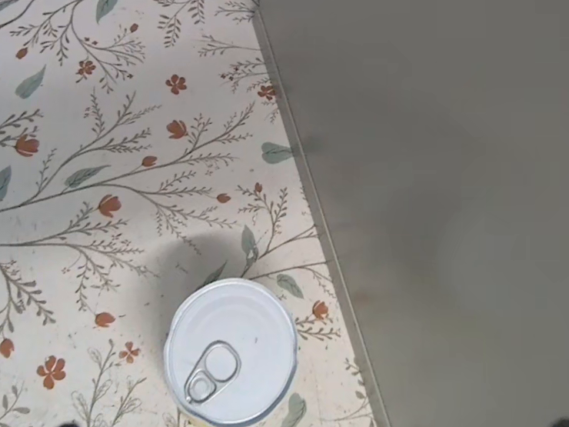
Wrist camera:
check: width of the silver-lidded can at pixel (234, 336) < 100 mm?
Answer: Yes.
